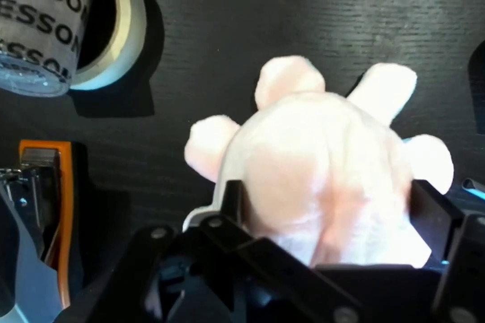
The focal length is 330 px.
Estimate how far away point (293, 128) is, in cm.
15.9
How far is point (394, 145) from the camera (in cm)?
16.3
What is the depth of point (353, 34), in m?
0.218
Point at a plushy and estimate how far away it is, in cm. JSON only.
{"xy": [301, 134], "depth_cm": 15.7}
